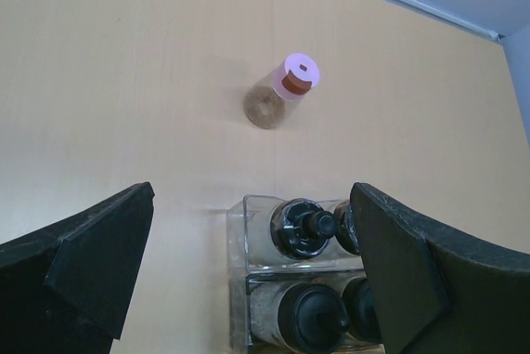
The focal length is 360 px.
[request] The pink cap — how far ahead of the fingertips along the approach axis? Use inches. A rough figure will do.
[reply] roughly 9 inches
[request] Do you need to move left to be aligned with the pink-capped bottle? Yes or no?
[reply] no
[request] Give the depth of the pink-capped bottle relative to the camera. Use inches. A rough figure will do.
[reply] roughly 17 inches
